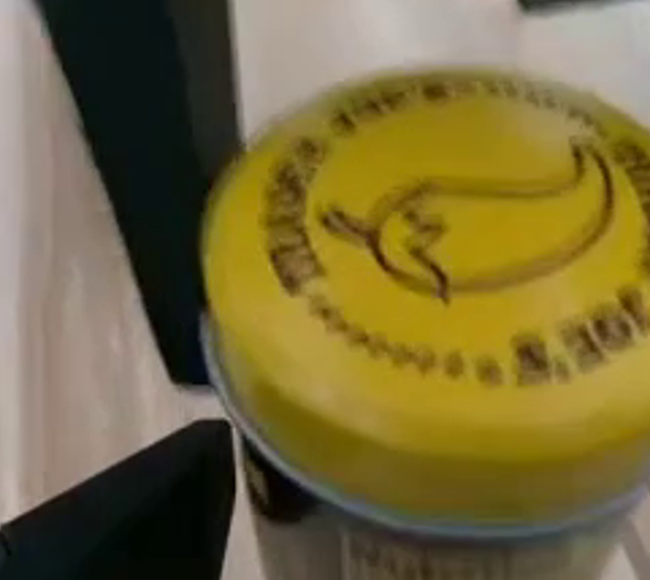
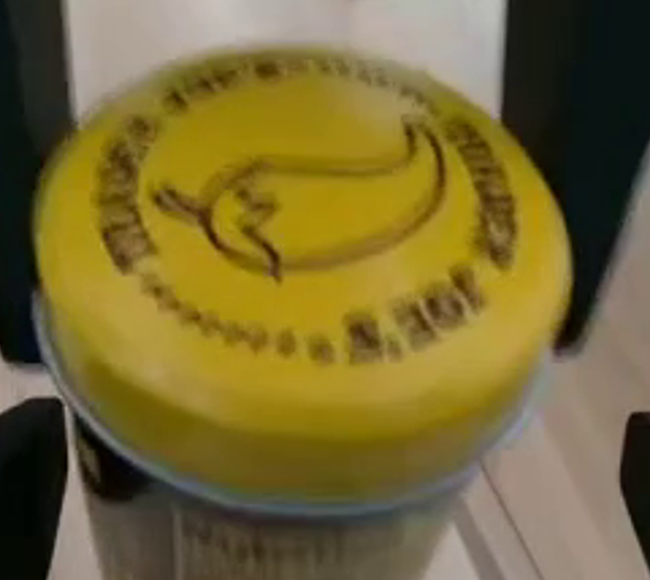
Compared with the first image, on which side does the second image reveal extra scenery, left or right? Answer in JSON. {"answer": "right"}
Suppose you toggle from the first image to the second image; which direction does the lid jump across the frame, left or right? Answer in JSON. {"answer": "left"}
